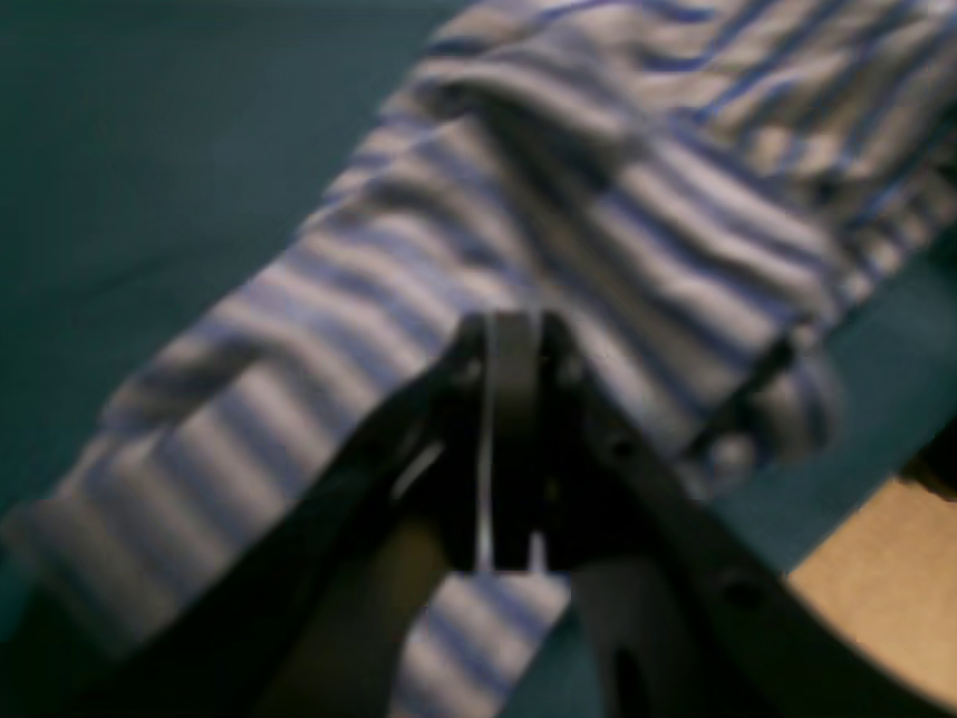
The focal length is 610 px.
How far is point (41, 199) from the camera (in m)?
0.197
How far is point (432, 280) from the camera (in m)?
0.199
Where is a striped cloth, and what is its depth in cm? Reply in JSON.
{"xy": [824, 109], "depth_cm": 23.2}
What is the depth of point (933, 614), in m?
1.060
